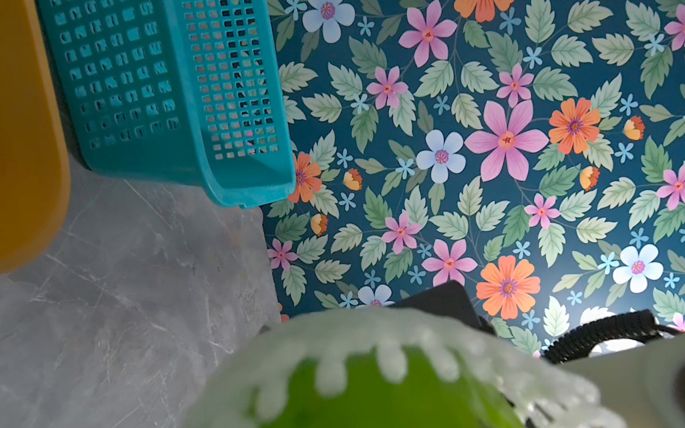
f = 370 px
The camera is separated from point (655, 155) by 62 centimeters.
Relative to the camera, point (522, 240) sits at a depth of 67 centimeters.
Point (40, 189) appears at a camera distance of 18 centimeters.
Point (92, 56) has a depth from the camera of 26 centimeters.
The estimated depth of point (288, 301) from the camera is 74 centimeters.
